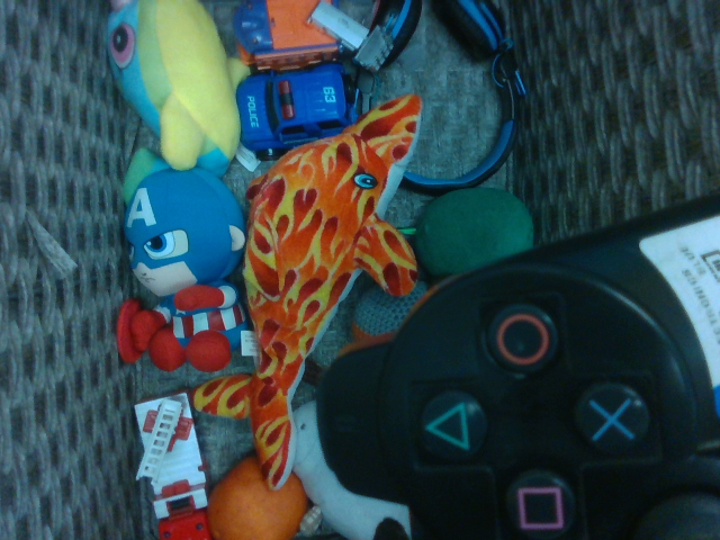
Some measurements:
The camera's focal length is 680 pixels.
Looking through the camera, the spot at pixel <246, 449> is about 17.1 in away.
